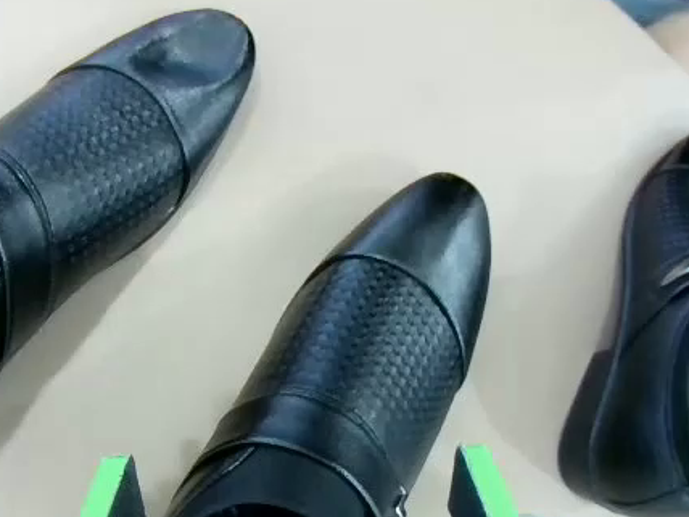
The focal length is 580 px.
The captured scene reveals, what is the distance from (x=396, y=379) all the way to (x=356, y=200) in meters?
0.11

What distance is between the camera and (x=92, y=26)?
0.27 metres

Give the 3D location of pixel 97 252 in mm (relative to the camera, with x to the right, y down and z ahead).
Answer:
(-93, -3, 209)

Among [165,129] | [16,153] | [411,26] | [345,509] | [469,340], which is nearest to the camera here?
[345,509]

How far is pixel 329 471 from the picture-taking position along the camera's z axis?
163 mm

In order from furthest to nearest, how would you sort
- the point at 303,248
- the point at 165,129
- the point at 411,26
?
1. the point at 411,26
2. the point at 303,248
3. the point at 165,129

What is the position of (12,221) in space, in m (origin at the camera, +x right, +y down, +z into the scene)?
(-0.107, -0.013, 0.168)

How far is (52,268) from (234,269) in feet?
0.30

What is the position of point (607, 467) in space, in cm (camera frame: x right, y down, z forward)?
(12.8, 9.7, 24.8)

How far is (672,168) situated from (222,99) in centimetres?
26.3

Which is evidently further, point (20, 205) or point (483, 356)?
point (483, 356)

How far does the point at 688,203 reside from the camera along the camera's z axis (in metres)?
0.29

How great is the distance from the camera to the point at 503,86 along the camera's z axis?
32.3 cm

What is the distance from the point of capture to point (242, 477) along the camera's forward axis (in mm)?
157

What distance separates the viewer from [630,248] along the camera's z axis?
30.6cm

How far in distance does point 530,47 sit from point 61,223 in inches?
11.23

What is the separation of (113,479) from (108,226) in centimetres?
12.0

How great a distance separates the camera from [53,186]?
18.7 centimetres

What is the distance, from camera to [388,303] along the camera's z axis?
0.22 metres

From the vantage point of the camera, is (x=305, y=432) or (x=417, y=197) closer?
(x=305, y=432)

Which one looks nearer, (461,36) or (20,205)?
(20,205)

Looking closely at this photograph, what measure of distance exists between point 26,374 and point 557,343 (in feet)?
0.87

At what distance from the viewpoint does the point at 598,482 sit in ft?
0.83
